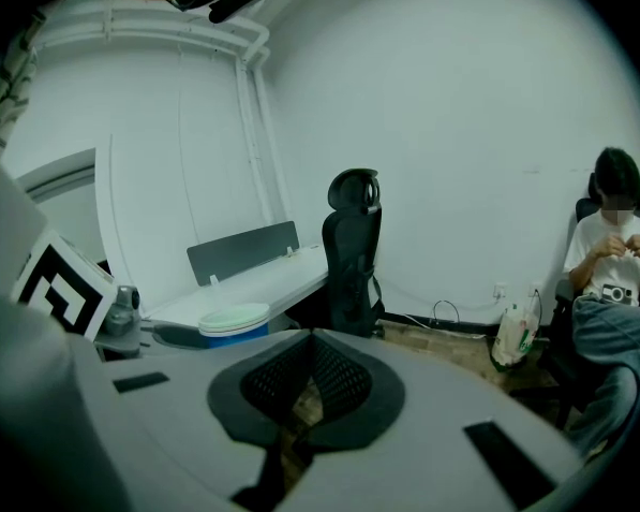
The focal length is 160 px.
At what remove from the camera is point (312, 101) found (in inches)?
40.30

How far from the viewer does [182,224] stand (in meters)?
0.820

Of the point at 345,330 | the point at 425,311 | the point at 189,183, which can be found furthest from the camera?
the point at 425,311

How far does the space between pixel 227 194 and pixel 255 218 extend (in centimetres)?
27.9

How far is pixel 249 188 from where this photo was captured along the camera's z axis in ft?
3.815

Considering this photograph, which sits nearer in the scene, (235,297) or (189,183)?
(235,297)

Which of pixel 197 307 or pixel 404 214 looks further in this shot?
pixel 404 214

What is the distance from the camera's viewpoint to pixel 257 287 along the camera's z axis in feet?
2.316

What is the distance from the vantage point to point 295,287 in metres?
0.627

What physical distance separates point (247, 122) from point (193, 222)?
93.4cm

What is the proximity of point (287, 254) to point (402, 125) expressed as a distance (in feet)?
3.983

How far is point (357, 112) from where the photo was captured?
0.896 m

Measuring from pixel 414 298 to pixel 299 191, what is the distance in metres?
1.282

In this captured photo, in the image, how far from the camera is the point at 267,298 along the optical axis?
569 millimetres

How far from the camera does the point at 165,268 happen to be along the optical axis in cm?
74.3

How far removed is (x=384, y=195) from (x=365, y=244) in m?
0.415

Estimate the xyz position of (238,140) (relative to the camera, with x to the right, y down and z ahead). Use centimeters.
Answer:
(-65.4, -93.8, 105.7)

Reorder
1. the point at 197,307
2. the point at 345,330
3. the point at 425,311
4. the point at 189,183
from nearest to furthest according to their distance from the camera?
the point at 197,307 < the point at 345,330 < the point at 189,183 < the point at 425,311

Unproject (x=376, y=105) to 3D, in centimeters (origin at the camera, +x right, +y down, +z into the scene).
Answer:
(38.7, -99.2, 81.5)

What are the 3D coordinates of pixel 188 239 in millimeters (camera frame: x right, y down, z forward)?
(-830, -98, 849)

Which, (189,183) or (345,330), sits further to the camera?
(189,183)

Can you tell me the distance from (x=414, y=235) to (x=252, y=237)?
108.8 cm

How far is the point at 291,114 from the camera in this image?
1172mm
